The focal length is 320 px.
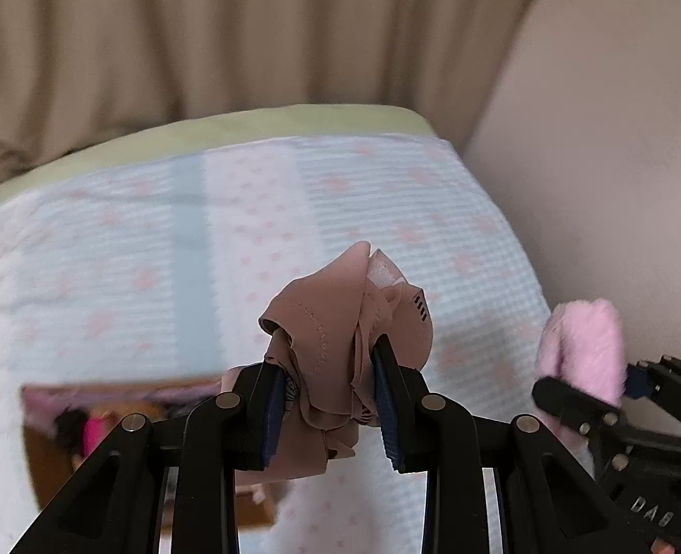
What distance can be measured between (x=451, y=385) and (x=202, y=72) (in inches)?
30.68

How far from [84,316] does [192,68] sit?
0.555 metres

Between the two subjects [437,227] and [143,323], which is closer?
[143,323]

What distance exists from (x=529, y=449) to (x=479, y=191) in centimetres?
64.9

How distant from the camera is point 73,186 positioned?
1.578ft

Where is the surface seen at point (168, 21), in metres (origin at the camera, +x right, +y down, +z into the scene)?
(-0.363, -0.537, 0.434)

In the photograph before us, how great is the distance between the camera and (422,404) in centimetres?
7.5

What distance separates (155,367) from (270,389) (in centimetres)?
39.2

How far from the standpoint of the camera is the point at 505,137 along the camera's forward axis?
68.3 cm

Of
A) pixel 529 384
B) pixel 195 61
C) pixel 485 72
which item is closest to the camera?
pixel 529 384

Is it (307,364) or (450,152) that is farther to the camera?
(450,152)

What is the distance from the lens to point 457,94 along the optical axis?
691mm

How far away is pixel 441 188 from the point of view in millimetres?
602

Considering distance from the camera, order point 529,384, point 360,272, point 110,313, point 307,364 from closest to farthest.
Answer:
point 307,364 < point 360,272 < point 110,313 < point 529,384

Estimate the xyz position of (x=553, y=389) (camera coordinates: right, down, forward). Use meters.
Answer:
(0.101, 0.054, 0.120)

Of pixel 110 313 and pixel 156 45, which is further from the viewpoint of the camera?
pixel 156 45

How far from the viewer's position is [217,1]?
16.48 inches

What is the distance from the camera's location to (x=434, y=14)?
52.7 cm

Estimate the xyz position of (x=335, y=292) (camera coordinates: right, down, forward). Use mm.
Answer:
(-2, 5, 112)

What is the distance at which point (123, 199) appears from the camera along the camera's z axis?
48.8 centimetres

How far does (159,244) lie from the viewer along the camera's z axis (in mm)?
462

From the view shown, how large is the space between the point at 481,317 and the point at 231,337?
0.385 metres

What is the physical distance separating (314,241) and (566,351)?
42.4 centimetres
